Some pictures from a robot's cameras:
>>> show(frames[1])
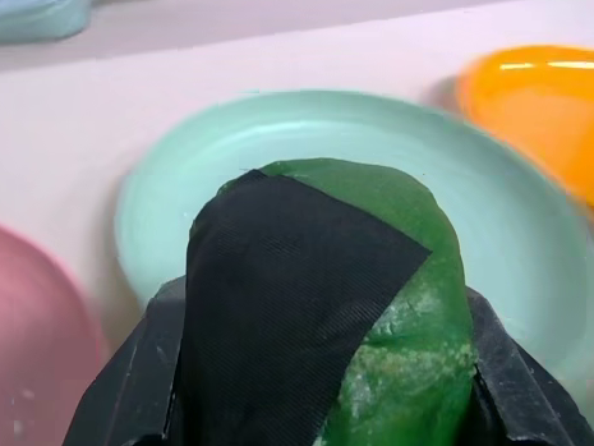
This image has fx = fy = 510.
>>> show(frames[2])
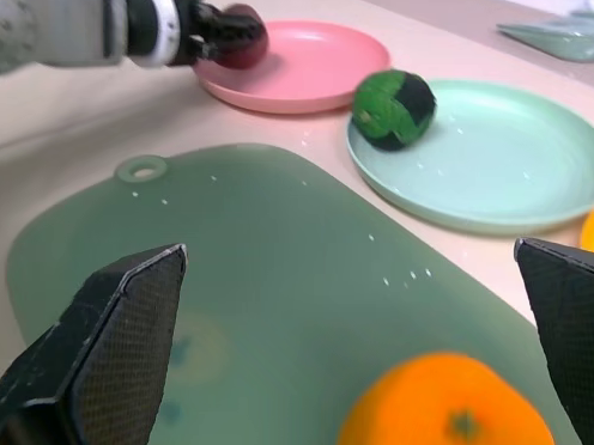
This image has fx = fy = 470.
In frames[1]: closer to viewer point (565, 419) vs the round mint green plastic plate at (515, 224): Point (565, 419)
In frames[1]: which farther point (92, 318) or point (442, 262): Point (92, 318)
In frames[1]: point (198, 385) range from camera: 2.5 inches
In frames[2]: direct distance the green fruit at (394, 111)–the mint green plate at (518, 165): 4.0 inches
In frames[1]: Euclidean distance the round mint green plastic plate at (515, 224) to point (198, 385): 8.2 inches
